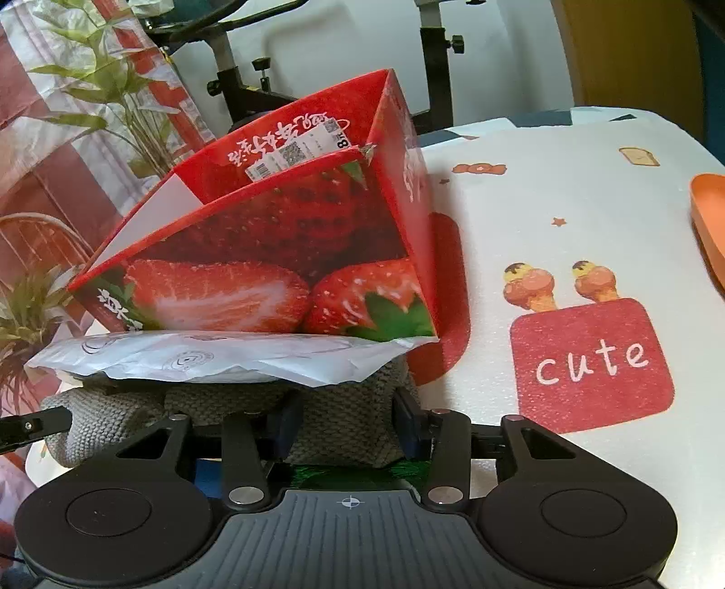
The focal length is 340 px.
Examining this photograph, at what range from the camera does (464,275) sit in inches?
8.88

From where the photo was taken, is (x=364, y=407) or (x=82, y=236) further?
(x=82, y=236)

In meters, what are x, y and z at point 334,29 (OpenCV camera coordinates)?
(-0.044, -0.922, 0.796)

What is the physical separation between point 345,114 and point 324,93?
0.103 ft

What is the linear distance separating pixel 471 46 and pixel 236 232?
3.606 feet

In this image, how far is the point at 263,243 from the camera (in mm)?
160

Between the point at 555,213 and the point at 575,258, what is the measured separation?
55 mm

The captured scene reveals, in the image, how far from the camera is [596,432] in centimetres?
12.3

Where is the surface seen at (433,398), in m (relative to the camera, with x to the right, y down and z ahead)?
(0.047, 0.045, 0.178)

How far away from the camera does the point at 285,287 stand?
18.3cm

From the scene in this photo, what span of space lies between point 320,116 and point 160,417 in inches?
11.95

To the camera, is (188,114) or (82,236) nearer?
(82,236)

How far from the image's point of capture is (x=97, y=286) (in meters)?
0.217

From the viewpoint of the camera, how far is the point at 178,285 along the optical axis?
19.7 cm

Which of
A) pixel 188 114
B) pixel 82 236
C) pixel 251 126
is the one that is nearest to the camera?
pixel 251 126

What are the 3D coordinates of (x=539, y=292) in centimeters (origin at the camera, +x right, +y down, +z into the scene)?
(12.1, -1.5, 18.9)

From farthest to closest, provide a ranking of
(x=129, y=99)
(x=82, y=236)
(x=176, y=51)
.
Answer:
(x=176, y=51), (x=129, y=99), (x=82, y=236)

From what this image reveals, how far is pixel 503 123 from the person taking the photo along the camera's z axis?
14.68 inches

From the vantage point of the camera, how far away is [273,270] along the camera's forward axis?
0.174 m

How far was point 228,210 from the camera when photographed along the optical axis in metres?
0.147

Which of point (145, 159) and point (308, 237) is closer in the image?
point (308, 237)

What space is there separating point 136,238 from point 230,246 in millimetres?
230

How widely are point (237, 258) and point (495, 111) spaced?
114.0 cm
